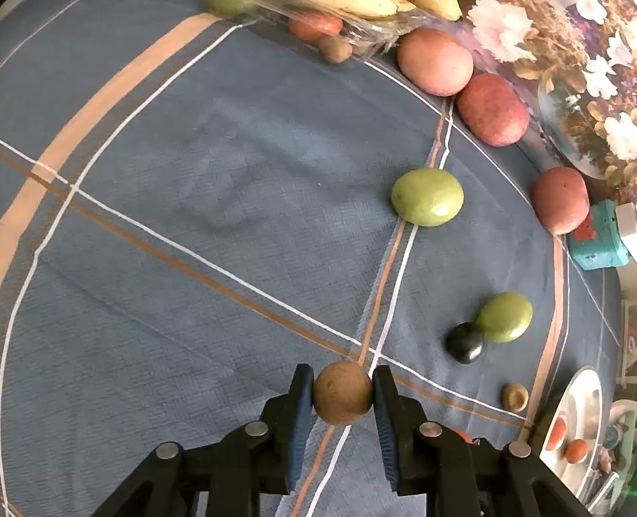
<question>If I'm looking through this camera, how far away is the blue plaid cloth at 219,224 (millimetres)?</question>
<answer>149 mm</answer>
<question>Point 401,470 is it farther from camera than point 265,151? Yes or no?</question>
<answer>no</answer>
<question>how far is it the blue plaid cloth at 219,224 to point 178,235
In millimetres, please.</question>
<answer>22 mm</answer>
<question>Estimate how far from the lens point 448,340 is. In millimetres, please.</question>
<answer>183 mm</answer>
